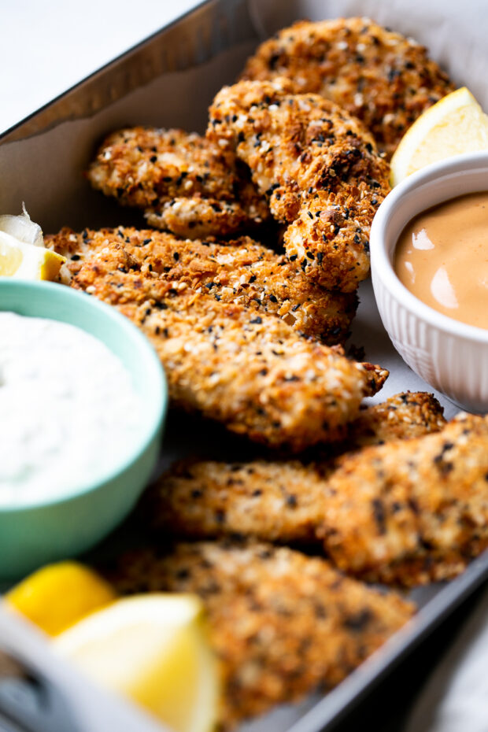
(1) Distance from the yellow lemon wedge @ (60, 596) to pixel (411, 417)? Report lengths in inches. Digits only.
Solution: 6.9
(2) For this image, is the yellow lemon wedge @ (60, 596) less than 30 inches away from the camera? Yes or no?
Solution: Yes
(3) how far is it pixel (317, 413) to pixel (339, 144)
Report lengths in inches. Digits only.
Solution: 6.6
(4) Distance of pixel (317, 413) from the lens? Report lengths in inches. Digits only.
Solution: 18.0
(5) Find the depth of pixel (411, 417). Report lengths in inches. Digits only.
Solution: 19.8
